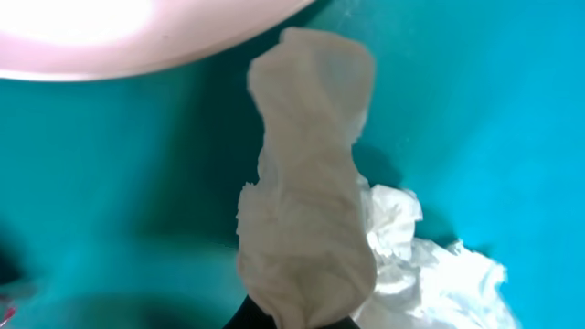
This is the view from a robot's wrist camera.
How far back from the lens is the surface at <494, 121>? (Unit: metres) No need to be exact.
0.09
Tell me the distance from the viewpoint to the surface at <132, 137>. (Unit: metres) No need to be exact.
0.09
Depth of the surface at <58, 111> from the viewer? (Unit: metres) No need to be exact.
0.08
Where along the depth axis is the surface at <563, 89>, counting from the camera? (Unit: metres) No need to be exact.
0.09
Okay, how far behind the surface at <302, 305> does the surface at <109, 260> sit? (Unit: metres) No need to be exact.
0.04
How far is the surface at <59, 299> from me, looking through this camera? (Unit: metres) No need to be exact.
0.11
